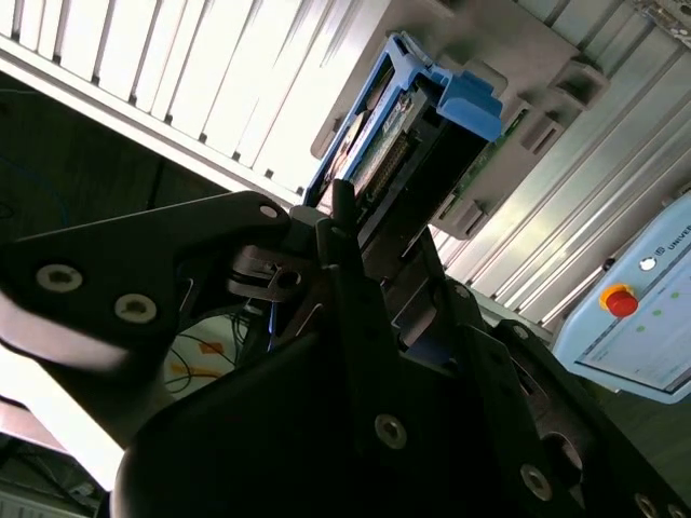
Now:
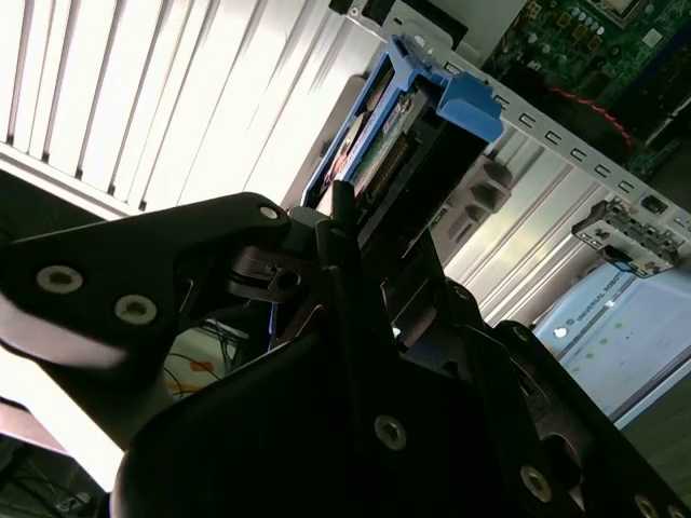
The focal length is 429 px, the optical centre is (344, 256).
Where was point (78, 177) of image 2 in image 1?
[94, 83]
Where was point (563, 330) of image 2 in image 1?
[650, 262]
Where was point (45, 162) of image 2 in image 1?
[57, 63]
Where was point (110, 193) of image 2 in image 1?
[131, 103]
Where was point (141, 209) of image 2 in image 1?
[167, 124]
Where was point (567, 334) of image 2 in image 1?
[654, 266]
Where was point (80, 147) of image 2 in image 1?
[97, 43]
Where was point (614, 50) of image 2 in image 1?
out of view
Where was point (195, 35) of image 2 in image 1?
out of view
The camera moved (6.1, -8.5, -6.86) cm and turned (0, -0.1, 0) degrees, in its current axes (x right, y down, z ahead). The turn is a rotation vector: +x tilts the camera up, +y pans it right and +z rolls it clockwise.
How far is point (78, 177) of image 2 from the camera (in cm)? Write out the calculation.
Same point in image 1: (94, 83)
Lens distortion: small
Without the rotation = (94, 83) rotated by (0, 0.1, 0) degrees = (95, 83)
Disparity in y = 83 - 177 = -94 px
Pixels from centre = 83 - 256 = -173 px
Depth = (focal length · move down - pixels from centre · move ahead) / disparity = (429 · (-8.5) - (-173) · (-6.86)) / (-94) = (-3646.5 - 1186.78) / (-94) = -4833.28 / (-94) = 51.4 cm
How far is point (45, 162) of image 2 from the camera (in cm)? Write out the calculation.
Same point in image 1: (57, 63)
Lens distortion: small
Without the rotation = (57, 63) rotated by (0, 0.1, 0) degrees = (58, 63)
Disparity in y = 63 - 162 = -99 px
Pixels from centre = 63 - 256 = -193 px
Depth = (focal length · move down - pixels from centre · move ahead) / disparity = (429 · (-8.5) - (-193) · (-6.86)) / (-99) = (-3646.5 - 1323.98) / (-99) = -4970.48 / (-99) = 50.2 cm
